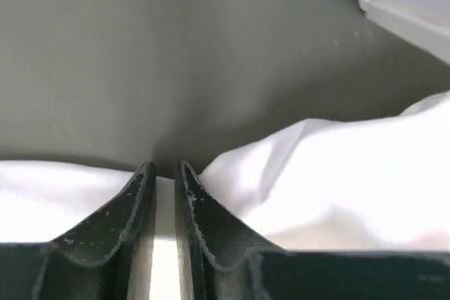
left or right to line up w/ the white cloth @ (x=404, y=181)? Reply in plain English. With respect to the fingers, the white cloth @ (x=404, y=181) is located on the right.
